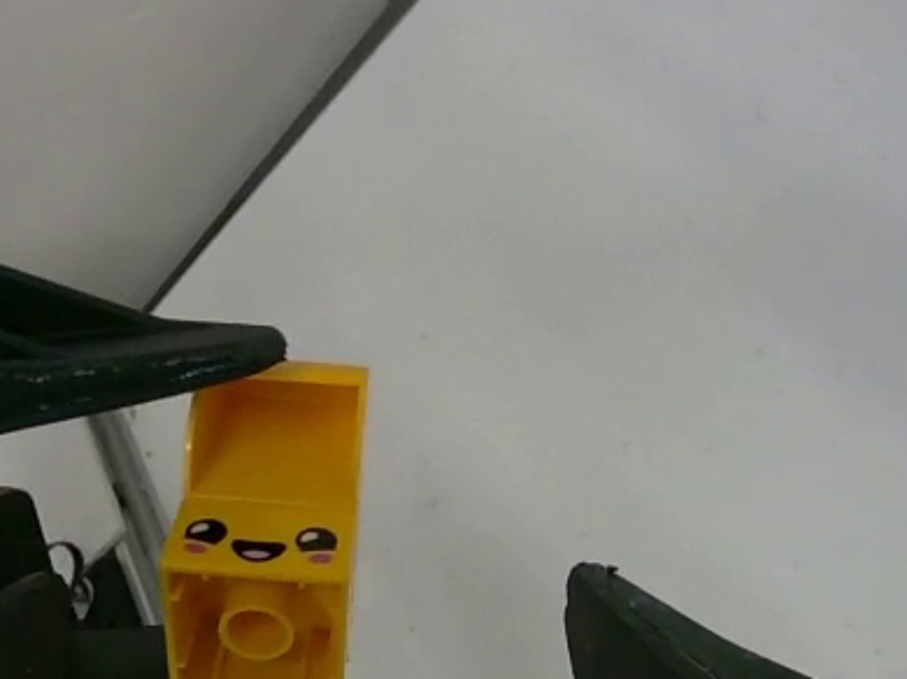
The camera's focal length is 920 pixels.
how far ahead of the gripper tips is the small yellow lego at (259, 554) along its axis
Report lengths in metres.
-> 0.005m
